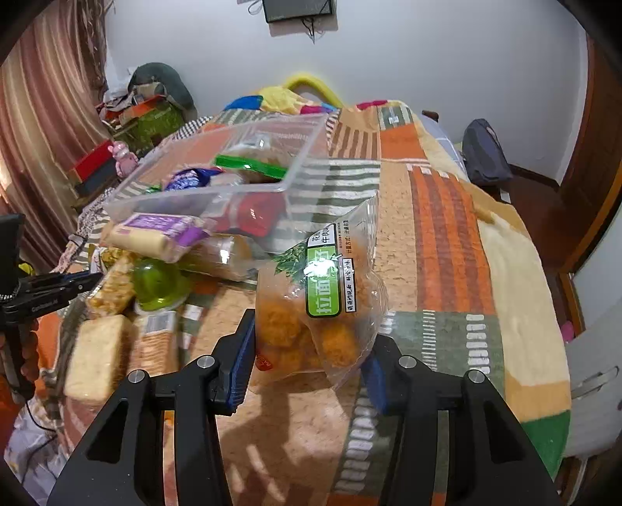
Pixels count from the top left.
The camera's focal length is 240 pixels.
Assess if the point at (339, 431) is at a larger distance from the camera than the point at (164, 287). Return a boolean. false
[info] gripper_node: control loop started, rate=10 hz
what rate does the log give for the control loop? the log gives a rate of 10 hz.
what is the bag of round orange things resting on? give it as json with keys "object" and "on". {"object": "bag of round orange things", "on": "patchwork blanket"}
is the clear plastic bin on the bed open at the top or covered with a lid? it's open at the top, with no lid on it.
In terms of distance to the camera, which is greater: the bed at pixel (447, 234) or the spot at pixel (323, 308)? the bed
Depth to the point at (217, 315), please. 17.3 cm
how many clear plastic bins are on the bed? there's one clear plastic bin on the bed.
